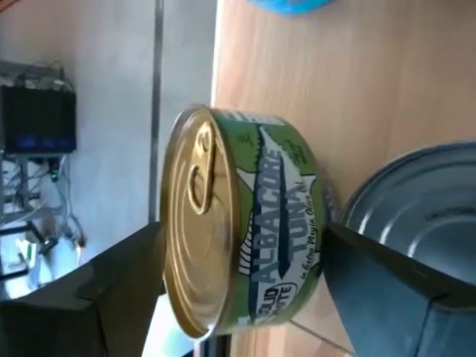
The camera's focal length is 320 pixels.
<question>As the wrist camera sees it, which direction, left or right, brings the gripper toward contact with the silver-lidded can seen at x=452, y=228?
(1) left (2) right</question>
<answer>(2)</answer>
<question>To crop away whatever lies beyond the silver-lidded can seen at x=452, y=228, on the side opposite the green-labelled albacore tuna can seen at x=239, y=233, which edge of the image would you trim, left or right?
(1) right (2) left</question>
<answer>(1)</answer>
